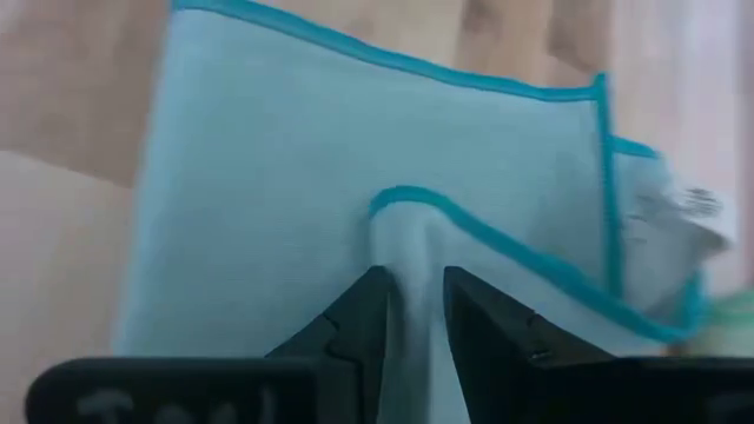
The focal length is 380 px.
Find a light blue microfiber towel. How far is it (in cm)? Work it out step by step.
Position in the image: (346, 158)
Opposite edges: (144, 169), (699, 280)
Apparent size = √((699 - 144)² + (280 - 169)²) = 566 px
Physical size ≈ 18.5 cm
Distance = focal length × physical size / apparent size = 380 × 18.5 / 566 = 12.4 cm
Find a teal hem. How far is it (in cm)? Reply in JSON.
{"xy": [436, 71], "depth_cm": 14.7}
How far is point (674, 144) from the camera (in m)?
0.193
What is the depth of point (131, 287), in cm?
10.5
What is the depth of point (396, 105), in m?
0.140
